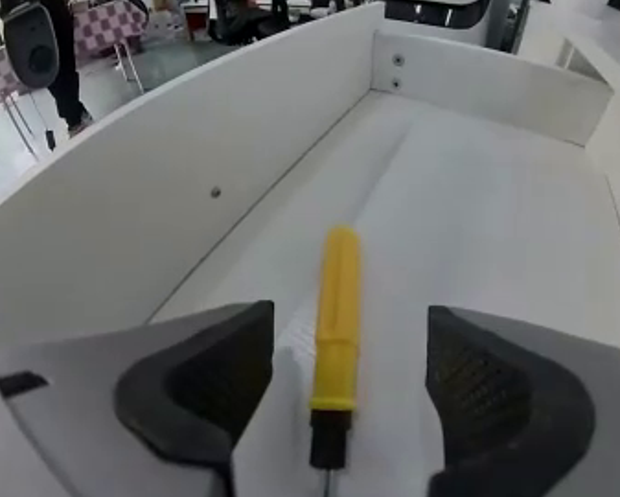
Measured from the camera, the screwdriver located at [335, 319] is 14 centimeters away.
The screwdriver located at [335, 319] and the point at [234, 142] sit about 12 centimeters from each other.
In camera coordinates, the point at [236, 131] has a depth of 16 centimeters.
